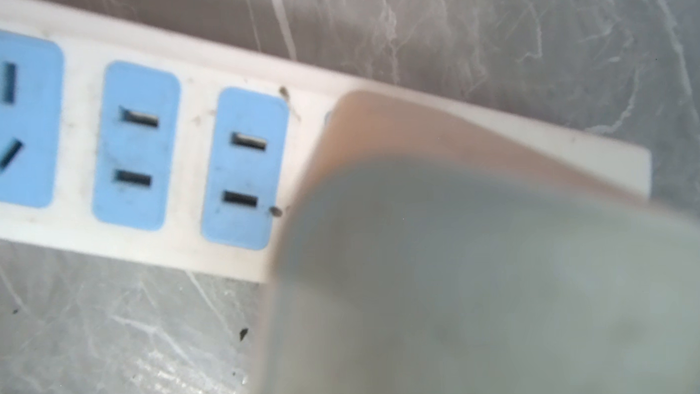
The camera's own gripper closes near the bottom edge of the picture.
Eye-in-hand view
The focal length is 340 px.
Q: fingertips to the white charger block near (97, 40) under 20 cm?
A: yes
